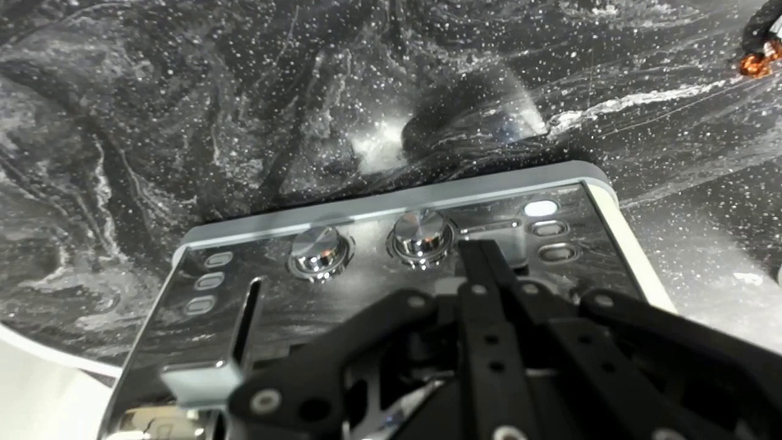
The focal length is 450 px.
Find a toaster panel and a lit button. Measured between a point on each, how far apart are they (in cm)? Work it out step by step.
Toaster panel: pixel (366, 269), depth ≈ 23.7 cm
Lit button: pixel (541, 208), depth ≈ 24.5 cm
Gap in the image plane ≈ 10.0 cm
Depth gap = 24.5 - 23.7 = 0.8 cm
Straight-line distance = sqrt(gap in the image plane^2 + depth gap^2) = sqrt(10.0^2 + 0.8^2) = 10.0 cm
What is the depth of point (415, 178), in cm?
27.8
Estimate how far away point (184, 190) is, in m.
0.285
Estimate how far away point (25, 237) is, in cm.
31.1
